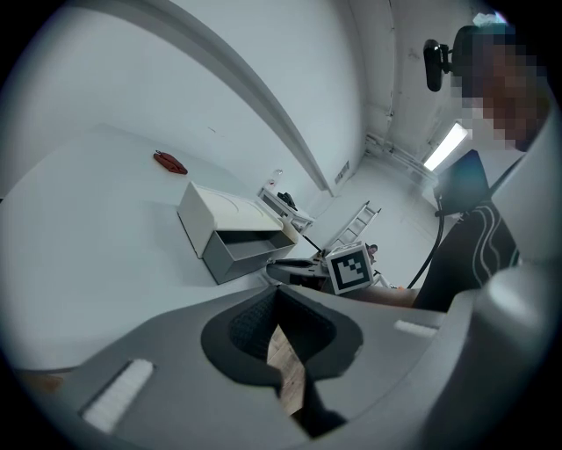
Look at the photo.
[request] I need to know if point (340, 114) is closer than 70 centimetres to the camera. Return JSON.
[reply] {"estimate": false}
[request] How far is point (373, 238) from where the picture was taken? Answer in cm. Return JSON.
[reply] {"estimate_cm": 283.1}
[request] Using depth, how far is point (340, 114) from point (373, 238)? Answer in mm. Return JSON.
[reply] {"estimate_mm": 2745}
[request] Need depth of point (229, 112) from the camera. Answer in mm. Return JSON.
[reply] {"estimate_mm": 788}
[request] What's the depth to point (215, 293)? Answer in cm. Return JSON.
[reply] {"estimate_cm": 17.5}
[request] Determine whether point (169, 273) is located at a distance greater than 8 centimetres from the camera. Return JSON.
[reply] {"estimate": true}
